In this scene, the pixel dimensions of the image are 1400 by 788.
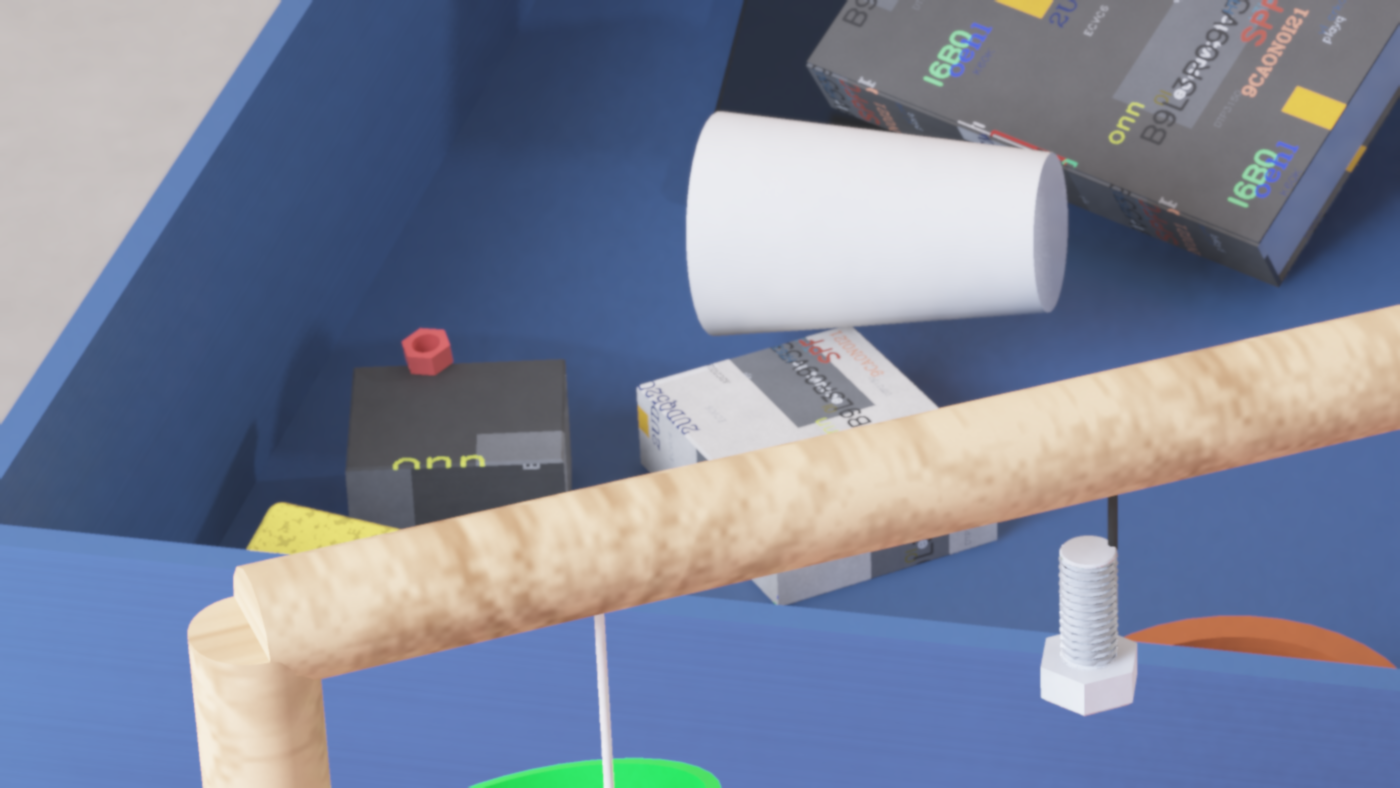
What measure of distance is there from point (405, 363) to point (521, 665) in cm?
33.2

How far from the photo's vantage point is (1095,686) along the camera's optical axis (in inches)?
46.60

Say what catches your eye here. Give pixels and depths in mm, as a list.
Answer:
- bolt (1088,634): 1182 mm
- nut (427,351): 1710 mm

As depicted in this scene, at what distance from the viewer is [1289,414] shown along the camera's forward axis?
116.4 cm

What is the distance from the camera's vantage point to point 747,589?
1.67 m

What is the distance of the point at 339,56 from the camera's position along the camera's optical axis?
1768 millimetres

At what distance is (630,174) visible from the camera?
187.8cm

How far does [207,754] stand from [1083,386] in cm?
18.9

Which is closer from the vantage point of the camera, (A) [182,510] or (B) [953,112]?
(A) [182,510]

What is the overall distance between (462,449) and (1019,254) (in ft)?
0.57

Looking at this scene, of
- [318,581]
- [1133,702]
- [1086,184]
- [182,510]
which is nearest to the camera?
[318,581]

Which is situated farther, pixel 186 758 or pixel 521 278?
pixel 521 278

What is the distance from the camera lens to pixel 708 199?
5.602 feet

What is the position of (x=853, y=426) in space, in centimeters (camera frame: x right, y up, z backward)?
(4.5, -0.9, -168.6)

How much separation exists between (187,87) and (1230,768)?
2.45 m

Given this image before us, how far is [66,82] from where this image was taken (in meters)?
3.82

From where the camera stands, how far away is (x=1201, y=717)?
1419mm

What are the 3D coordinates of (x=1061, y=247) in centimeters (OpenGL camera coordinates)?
(10.8, 4.4, -172.8)
